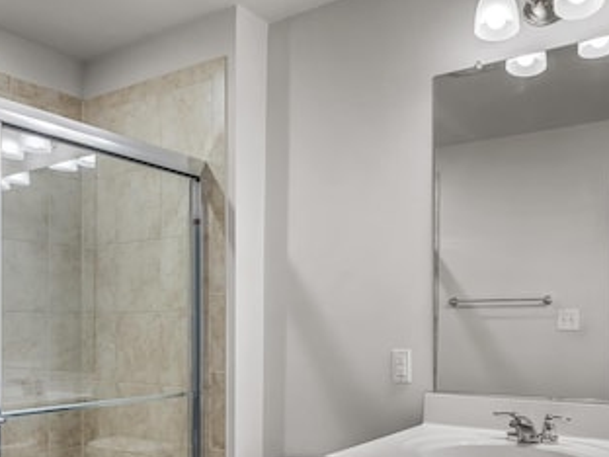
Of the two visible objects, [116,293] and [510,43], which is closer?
[510,43]

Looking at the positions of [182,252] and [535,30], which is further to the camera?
[182,252]

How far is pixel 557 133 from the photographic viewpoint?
1828 millimetres

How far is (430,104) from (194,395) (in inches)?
56.1

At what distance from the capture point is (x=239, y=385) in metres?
2.31

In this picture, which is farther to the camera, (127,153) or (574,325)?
(127,153)

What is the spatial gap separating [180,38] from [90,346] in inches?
51.5

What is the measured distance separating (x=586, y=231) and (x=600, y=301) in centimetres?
22

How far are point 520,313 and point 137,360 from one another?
1480mm

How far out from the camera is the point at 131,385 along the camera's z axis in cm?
241

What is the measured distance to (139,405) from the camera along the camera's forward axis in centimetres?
241

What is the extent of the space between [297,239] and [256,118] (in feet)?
1.70

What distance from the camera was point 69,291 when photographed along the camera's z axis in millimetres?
2390

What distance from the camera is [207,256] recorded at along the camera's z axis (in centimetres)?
249

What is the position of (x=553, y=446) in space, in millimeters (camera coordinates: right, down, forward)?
(696, 609, 1535)

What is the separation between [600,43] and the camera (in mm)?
1763

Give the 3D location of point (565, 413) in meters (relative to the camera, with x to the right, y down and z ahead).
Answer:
(0.77, 0.55, 1.64)

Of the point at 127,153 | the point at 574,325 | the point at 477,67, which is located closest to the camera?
the point at 574,325

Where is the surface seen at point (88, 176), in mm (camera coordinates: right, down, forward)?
(-745, -163, 2369)

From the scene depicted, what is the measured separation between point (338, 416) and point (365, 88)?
122cm

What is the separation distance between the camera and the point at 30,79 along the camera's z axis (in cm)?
298

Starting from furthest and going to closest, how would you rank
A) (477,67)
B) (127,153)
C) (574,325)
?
(127,153), (477,67), (574,325)

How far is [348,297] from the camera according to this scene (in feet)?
7.31
